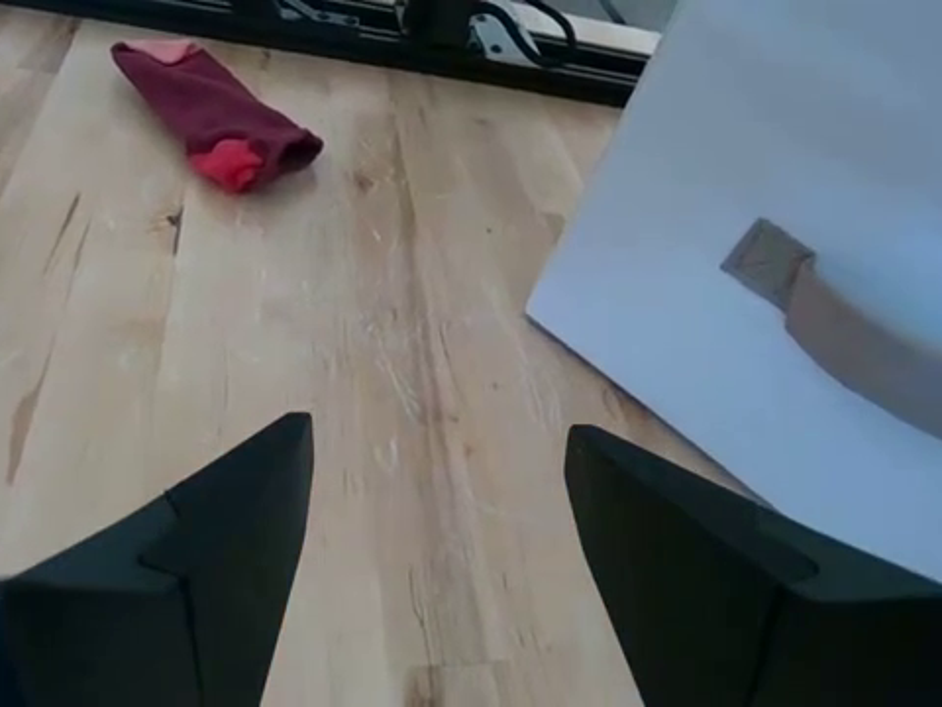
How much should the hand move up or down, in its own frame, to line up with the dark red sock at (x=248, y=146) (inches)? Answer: up by 1.6
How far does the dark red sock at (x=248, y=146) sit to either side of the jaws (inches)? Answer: left by 3.3
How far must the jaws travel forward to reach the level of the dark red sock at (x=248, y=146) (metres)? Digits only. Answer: 0.281
